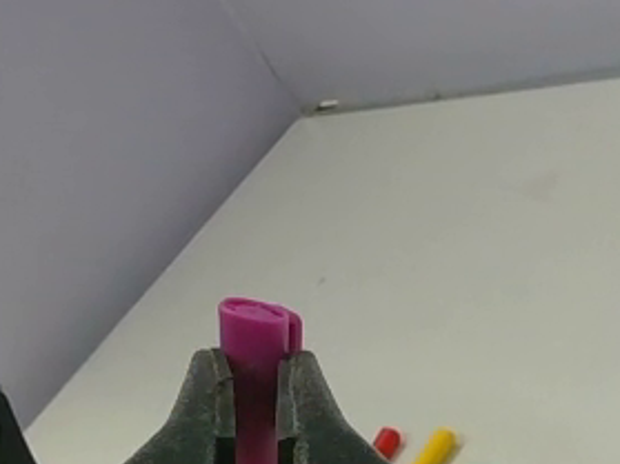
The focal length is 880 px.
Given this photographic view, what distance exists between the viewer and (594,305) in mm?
481

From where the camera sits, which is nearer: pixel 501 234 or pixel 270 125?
pixel 501 234

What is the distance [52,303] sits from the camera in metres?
0.801

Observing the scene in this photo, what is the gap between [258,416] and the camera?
11.1 cm

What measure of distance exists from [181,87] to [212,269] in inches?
8.21

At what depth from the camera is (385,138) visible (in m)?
0.780

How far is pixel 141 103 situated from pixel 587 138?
0.437 meters

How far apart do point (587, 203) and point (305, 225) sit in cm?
26.1

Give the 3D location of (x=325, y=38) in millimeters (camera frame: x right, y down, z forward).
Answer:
(14, -187, 859)

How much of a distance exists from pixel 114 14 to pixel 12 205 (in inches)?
8.21

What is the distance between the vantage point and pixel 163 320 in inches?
29.82

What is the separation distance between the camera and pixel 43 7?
31.08 inches

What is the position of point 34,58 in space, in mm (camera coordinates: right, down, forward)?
(-250, -156, 785)

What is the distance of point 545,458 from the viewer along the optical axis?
42.1cm

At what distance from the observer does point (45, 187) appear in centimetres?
79.5

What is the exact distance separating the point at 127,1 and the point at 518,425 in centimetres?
58.2

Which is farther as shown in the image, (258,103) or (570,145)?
(258,103)

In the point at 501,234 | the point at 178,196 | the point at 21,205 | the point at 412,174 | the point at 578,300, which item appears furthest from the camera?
the point at 178,196

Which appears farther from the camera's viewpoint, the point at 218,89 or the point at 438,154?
the point at 218,89

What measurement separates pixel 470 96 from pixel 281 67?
0.760 feet

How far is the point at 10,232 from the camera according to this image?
0.775m

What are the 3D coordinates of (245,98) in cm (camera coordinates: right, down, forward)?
(-6.9, -14.0, 93.1)

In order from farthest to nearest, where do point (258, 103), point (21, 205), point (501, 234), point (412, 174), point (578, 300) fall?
point (258, 103), point (21, 205), point (412, 174), point (501, 234), point (578, 300)
